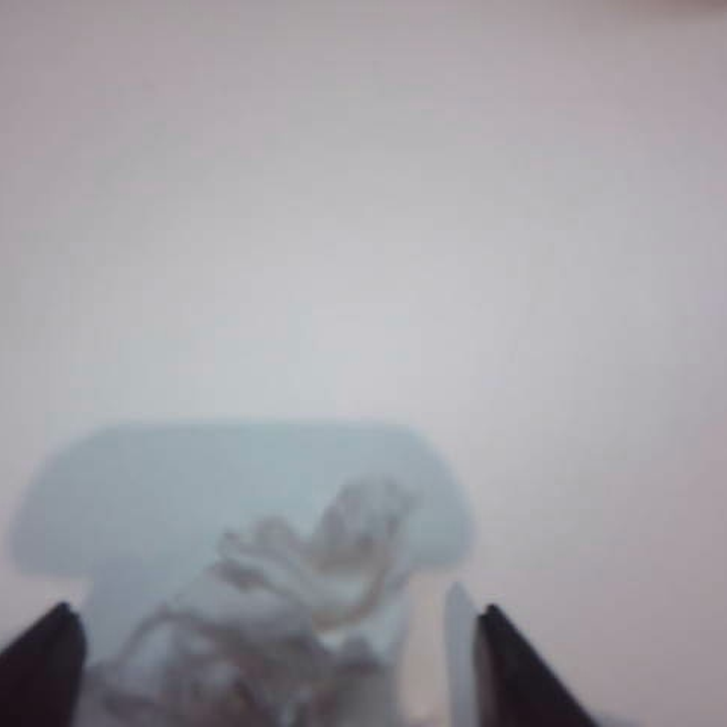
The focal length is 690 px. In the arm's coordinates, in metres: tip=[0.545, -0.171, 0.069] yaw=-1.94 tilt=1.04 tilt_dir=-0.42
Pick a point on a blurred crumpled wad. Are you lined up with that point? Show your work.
Blurred crumpled wad: at (308, 570)
Spot straight below the gripper: (280, 645)
Offset right in the picture ≈ 0.004 m
Offset up in the picture ≈ 0.012 m
Picture right, in the arm's axes = (cos(yaw), sin(yaw)) = (cos(-1.94), sin(-1.94)) = (-0.361, -0.933)
Picture up, in the arm's axes = (-sin(yaw), cos(yaw)) = (0.933, -0.361)
Move = offset right * picture right + offset up * picture up = 0.004 * (-0.361, -0.933) + 0.012 * (0.933, -0.361) = (0.010, -0.008) m
Target = tip + move = (0.545, -0.171) + (0.010, -0.008) = (0.555, -0.179) m
Length of the move = sqrt(0.010^2 + (-0.008)^2) = 0.013 m
Lined up (within 0.02 m)? 0.013 < 0.02, so yes
